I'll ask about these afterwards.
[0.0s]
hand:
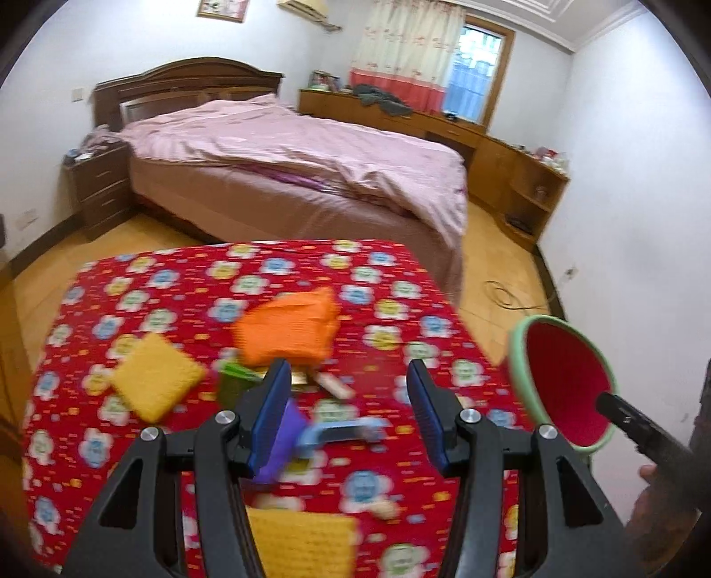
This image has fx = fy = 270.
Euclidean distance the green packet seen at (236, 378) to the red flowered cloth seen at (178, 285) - 19.0 cm
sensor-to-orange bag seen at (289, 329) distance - 24.2 cm
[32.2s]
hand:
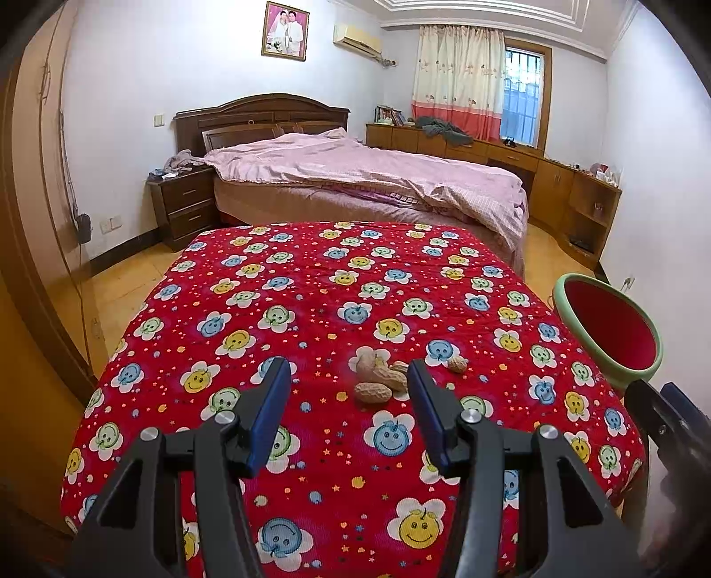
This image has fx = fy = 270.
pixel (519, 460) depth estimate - 6.1 cm
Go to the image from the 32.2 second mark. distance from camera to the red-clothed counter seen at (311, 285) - 34.3 cm
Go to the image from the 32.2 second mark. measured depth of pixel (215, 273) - 36.1 cm
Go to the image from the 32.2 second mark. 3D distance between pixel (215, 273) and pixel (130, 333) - 15.4 cm
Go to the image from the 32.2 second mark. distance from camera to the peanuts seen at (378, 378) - 21.6 cm
